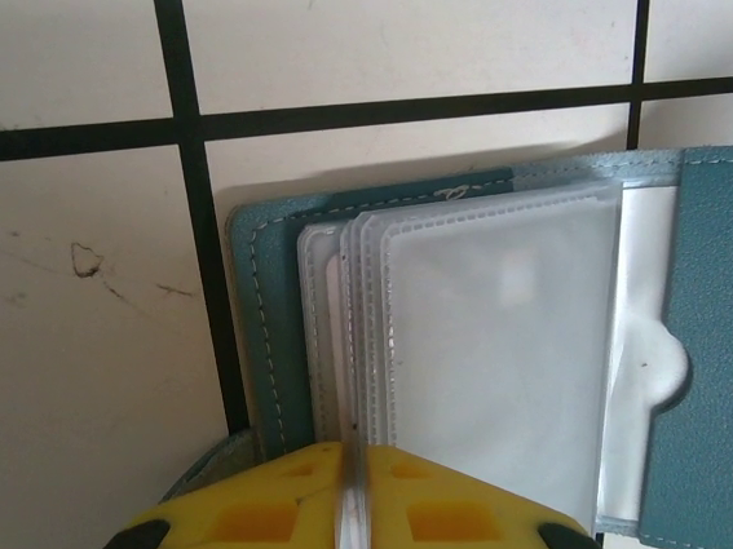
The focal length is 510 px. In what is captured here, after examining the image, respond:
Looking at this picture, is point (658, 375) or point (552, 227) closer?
point (552, 227)

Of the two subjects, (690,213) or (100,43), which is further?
(690,213)

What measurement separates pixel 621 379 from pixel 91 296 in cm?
11.9

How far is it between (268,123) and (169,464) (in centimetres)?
6.1

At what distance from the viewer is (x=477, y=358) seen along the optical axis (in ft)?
0.322

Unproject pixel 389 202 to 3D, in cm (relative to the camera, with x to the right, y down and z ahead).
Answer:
(0.4, -1.3, 9.2)

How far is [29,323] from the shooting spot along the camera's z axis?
0.073 m

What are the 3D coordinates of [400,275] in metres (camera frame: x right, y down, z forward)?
(0.006, 0.000, 0.086)

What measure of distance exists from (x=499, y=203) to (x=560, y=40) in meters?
0.040

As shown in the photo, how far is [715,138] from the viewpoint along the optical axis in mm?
136

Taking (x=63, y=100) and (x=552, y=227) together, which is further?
(x=552, y=227)

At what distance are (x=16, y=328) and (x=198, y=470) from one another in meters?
0.038

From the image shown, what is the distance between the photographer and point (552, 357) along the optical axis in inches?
4.22

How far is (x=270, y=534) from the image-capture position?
7.1cm

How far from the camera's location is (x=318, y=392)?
8.9cm

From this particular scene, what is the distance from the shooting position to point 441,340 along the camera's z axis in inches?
3.66

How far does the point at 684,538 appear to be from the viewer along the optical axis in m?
0.134
